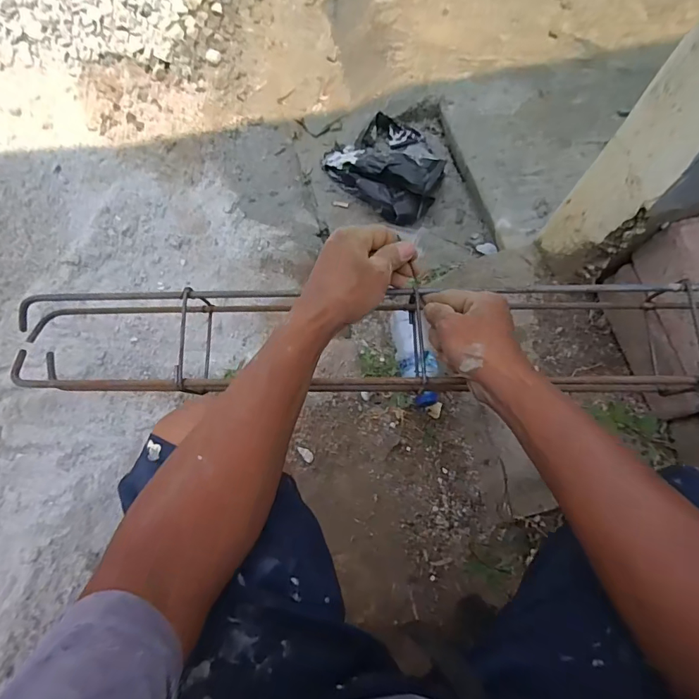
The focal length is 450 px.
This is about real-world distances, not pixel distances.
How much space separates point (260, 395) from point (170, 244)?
1.965 ft

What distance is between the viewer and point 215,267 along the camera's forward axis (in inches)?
32.13

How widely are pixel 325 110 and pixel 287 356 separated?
0.76 metres

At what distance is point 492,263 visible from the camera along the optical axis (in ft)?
2.38

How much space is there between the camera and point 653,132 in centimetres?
44.7

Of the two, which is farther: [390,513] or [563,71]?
[563,71]

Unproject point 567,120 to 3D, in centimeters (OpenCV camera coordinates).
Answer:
(39.5, -41.4, 80.9)

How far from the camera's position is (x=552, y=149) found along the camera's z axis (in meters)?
0.80

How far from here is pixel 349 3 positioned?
96.4 cm

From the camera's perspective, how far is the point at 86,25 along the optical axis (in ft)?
3.03

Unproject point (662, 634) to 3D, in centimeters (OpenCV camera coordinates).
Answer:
(18.8, 17.1, 26.8)

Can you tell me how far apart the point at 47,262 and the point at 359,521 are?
71.0 centimetres

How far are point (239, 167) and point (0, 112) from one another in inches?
18.58

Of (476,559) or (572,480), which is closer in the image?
(572,480)

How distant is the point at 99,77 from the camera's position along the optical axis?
0.92 metres

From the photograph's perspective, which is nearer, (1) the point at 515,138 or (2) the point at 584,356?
(2) the point at 584,356

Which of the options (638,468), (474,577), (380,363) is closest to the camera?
(638,468)

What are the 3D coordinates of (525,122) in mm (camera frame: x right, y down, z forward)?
(326, -420, 829)

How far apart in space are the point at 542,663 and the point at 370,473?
14.11 inches

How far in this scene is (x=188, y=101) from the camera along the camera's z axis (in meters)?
0.93

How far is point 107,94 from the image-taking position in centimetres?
91.5

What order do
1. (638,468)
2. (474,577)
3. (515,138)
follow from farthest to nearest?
1. (515,138)
2. (474,577)
3. (638,468)

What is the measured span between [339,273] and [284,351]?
8.1 centimetres
